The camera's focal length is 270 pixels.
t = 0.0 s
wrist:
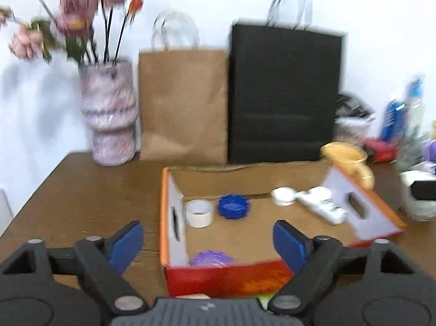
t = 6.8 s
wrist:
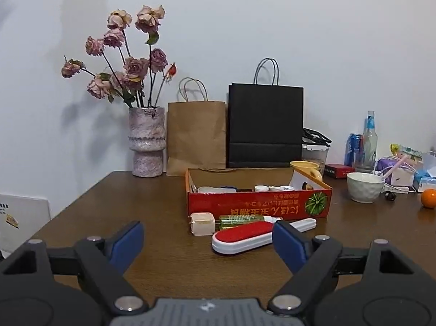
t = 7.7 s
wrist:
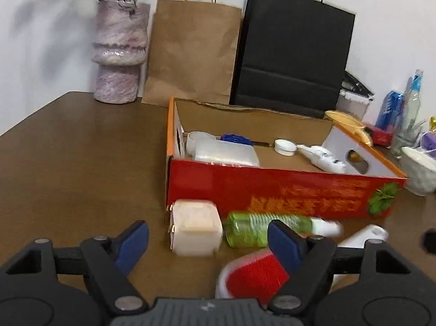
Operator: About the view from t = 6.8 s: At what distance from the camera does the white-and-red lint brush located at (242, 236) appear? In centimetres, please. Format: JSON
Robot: {"value_cm": 44}
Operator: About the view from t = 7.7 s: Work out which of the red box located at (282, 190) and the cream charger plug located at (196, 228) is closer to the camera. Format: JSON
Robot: {"value": "cream charger plug"}
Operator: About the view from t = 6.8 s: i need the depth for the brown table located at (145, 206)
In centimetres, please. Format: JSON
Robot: {"value_cm": 65}
